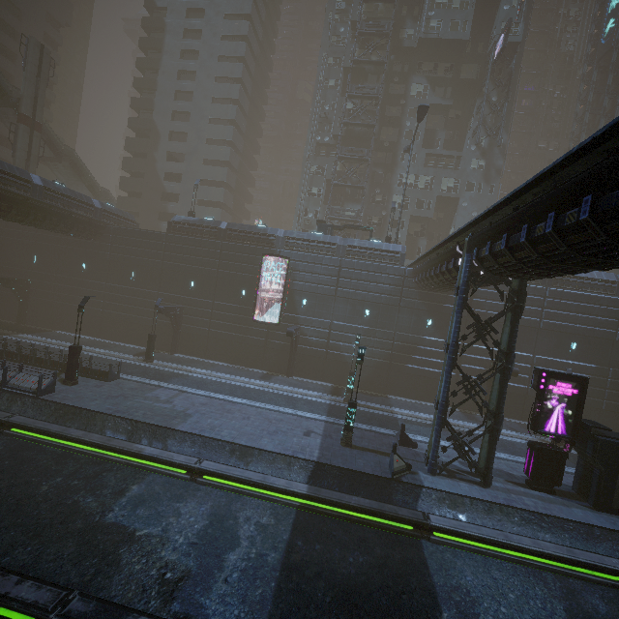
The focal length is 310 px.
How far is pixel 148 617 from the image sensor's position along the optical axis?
24.2 feet

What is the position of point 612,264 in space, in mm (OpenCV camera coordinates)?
(9162, -1359, 9352)

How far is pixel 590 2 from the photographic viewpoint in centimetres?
6016

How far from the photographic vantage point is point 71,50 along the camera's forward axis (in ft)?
226

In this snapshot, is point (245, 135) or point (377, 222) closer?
point (377, 222)

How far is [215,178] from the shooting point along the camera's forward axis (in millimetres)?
45531

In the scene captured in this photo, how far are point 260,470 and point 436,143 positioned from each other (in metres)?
46.2

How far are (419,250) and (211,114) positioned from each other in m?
36.2

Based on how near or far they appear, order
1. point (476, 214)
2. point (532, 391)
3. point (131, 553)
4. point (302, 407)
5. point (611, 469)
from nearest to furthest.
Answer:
point (131, 553) → point (611, 469) → point (302, 407) → point (532, 391) → point (476, 214)

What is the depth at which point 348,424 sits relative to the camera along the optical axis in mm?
17219

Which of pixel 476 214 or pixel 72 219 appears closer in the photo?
pixel 72 219

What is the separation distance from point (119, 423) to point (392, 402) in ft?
65.9

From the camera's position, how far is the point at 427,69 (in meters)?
41.4

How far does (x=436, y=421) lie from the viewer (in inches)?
609

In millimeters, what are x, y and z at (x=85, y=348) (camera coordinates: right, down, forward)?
(-20313, 3554, 28078)

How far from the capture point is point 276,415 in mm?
19828

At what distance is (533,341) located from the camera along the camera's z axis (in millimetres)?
27266

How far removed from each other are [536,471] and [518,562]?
202 inches

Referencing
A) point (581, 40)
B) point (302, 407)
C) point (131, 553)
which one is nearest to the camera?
point (131, 553)

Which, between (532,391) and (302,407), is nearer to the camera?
(302,407)

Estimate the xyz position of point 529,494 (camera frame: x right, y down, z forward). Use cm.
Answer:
(1072, 902, 1508)

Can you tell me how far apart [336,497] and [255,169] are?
55507 millimetres

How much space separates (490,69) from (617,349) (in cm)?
3530
